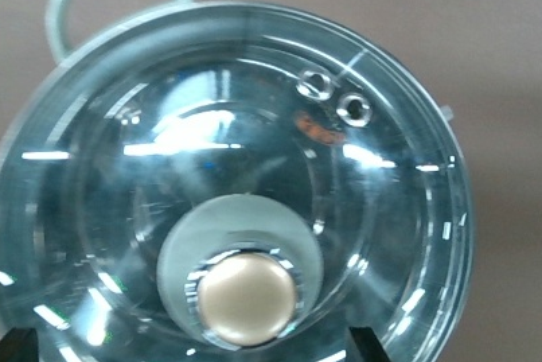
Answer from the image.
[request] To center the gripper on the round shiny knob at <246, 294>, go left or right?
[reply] Right
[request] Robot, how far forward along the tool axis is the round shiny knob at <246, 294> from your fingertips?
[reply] 3.2 centimeters
